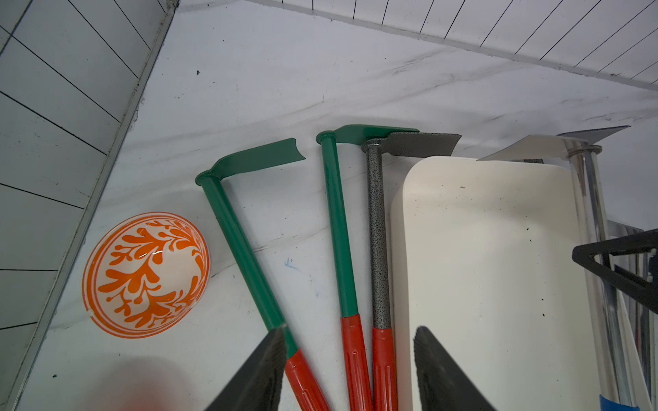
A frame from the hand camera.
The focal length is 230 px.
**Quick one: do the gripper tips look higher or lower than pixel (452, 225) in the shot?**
Lower.

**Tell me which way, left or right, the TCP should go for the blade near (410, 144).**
Right.

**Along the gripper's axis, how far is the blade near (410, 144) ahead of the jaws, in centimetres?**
About 26.3 centimetres.

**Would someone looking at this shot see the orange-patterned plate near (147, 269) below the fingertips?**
No.

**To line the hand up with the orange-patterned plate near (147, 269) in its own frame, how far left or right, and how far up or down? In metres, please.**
Left 0.218 metres and down 0.089 metres.

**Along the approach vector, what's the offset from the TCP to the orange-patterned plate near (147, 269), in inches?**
About 5.6 inches.

